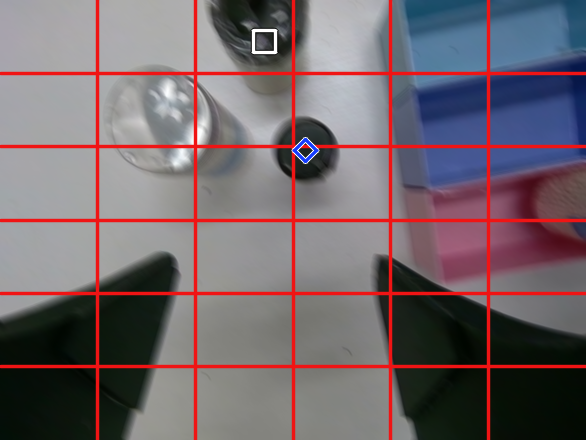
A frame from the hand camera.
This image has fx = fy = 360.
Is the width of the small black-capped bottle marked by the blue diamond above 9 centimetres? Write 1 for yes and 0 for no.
0
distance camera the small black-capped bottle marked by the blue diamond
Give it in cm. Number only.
23.6
